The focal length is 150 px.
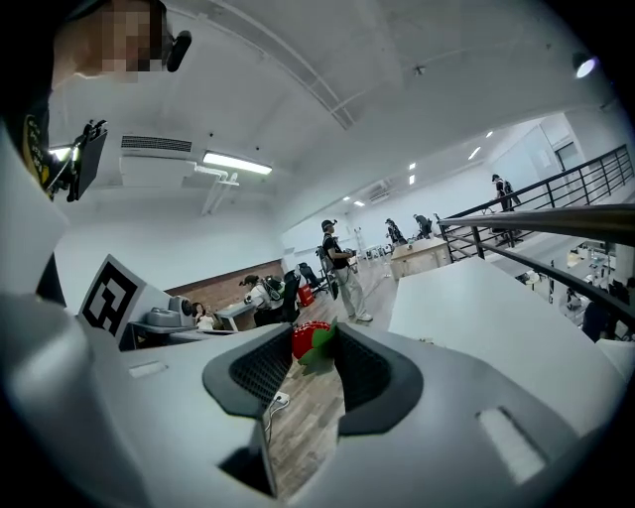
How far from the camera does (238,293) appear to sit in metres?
2.956

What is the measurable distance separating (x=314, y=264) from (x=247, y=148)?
147.12 inches

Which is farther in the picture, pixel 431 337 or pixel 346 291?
pixel 346 291

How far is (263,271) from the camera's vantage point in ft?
11.824

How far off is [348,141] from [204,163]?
2.660 metres

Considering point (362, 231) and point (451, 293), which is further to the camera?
point (362, 231)

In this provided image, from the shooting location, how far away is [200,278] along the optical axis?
7.876 ft

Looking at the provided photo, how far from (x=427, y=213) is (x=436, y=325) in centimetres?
613.9

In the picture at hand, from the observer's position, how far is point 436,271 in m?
0.887

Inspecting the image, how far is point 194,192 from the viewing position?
2494 millimetres

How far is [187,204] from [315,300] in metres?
3.859

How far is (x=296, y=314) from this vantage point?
221.7cm

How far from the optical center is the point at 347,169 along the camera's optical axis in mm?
2779

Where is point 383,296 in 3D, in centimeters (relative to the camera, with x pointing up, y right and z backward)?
(-86.9, 127.3, -268.3)

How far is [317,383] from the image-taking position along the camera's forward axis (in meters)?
1.168

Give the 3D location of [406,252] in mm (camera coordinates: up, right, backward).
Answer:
(-21, 1323, -2038)

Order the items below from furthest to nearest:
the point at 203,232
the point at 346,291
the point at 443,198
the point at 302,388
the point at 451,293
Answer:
1. the point at 443,198
2. the point at 203,232
3. the point at 346,291
4. the point at 302,388
5. the point at 451,293

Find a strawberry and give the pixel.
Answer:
(309,339)
